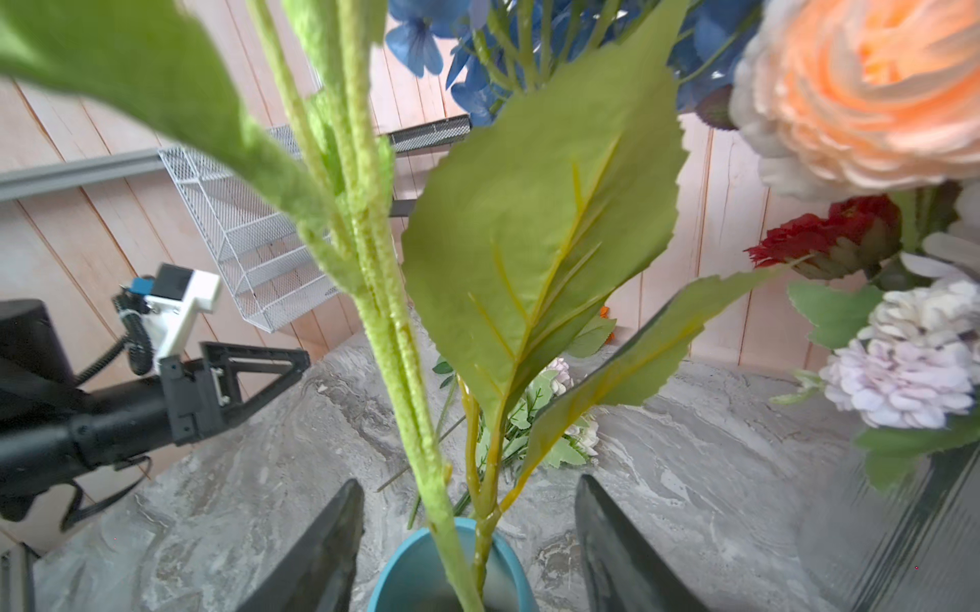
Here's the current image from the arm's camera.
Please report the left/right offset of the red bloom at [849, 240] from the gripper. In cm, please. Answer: 21.5 centimetres to the right or so.
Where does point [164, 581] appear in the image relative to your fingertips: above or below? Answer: In the image, point [164, 581] is below the fingertips.
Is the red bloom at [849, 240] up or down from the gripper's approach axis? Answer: Move up.
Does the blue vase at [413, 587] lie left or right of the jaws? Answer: For the blue vase at [413, 587], it's left.
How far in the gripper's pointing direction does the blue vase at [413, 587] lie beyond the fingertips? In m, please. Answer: Estimated 0.031 metres.
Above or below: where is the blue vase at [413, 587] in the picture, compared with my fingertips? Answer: In the picture, the blue vase at [413, 587] is below the fingertips.
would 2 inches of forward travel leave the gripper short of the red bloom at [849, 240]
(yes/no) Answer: Yes.
